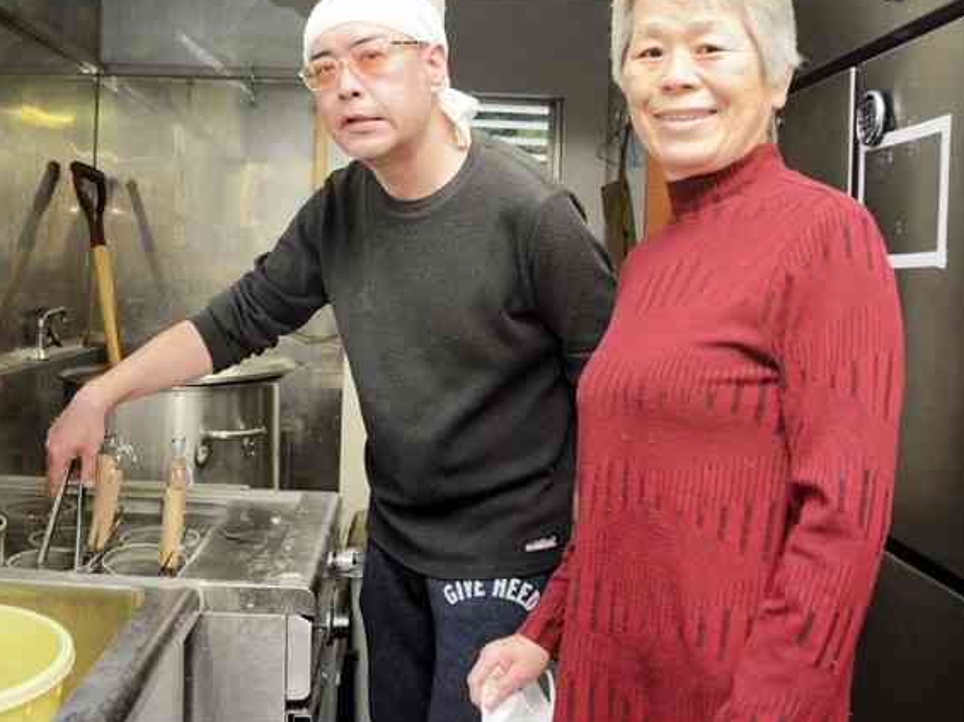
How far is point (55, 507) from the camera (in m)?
1.29
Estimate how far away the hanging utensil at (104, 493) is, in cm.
128.5
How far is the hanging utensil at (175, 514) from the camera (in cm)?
127.0
